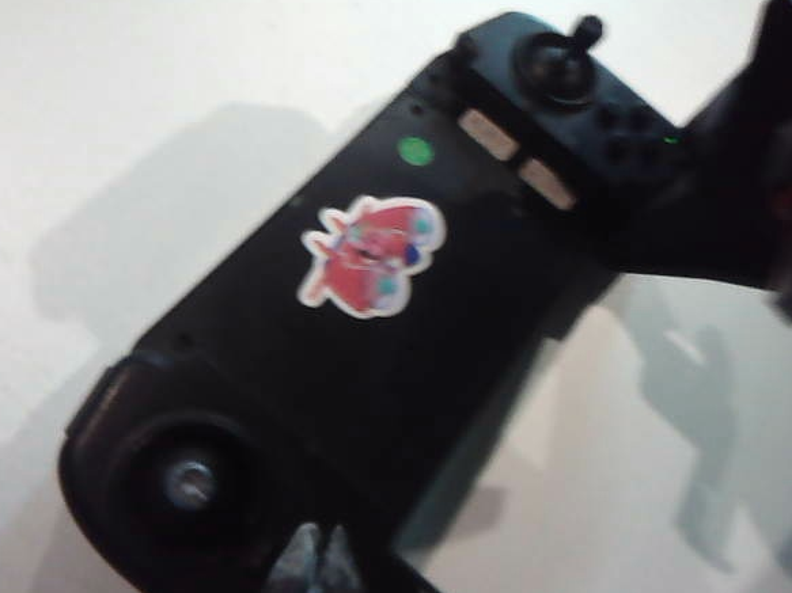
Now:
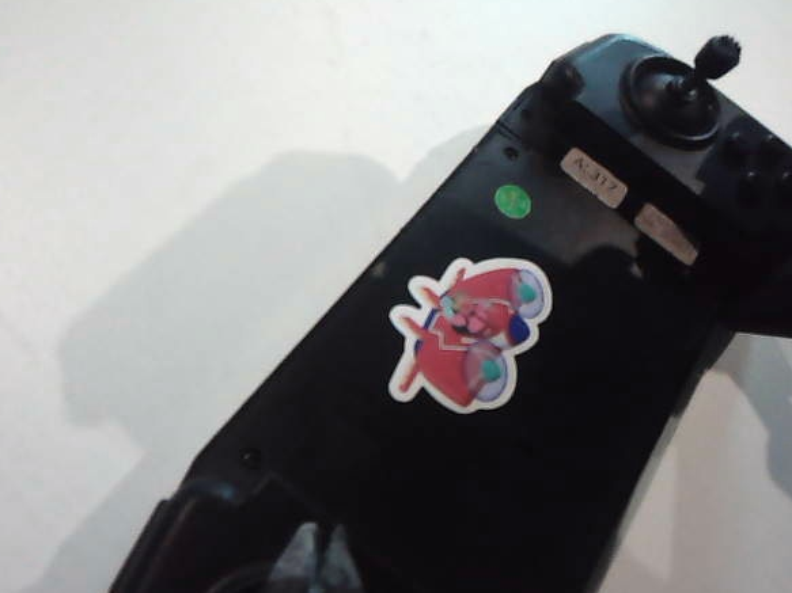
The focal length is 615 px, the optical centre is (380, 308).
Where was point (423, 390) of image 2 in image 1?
[328, 298]
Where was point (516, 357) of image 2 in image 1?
[411, 277]
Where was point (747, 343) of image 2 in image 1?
[632, 285]
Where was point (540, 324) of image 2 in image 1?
[433, 253]
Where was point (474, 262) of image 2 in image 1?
[379, 200]
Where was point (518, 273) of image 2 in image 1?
[416, 210]
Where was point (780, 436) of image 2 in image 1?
[654, 363]
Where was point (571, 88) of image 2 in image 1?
[468, 58]
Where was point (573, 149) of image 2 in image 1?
[471, 110]
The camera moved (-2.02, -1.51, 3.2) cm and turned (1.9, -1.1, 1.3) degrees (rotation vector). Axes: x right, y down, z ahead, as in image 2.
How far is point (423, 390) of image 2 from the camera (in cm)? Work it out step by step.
Match in image 1: (328, 298)
Lens distortion: small
Corrected for the turn = (328, 298) rotated by (-1.9, 1.1, -1.3) degrees = (340, 319)
Shift in x = 340 - 423 = -83 px
Pixels from centre = 340 - 380 = -40 px
Depth = (focal length * move right - pixels from centre * move ahead) / shift = (615 * (-2.02) - (-40) * 3.2) / (-83) = (-1242.3 - (-128)) / (-83) = -1114.3 / (-83) = 13.4 cm
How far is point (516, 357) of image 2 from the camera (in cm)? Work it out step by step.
Match in image 1: (411, 277)
Lens distortion: small
Corrected for the turn = (411, 277) rotated by (-1.9, 1.1, -1.3) degrees = (422, 297)
Shift in x = 422 - 516 = -94 px
Pixels from centre = 422 - 380 = 42 px
Depth = (focal length * move right - pixels from centre * move ahead) / shift = (615 * (-2.02) - 42 * 3.2) / (-94) = (-1242.3 - 134.4) / (-94) = -1376.7 / (-94) = 14.6 cm
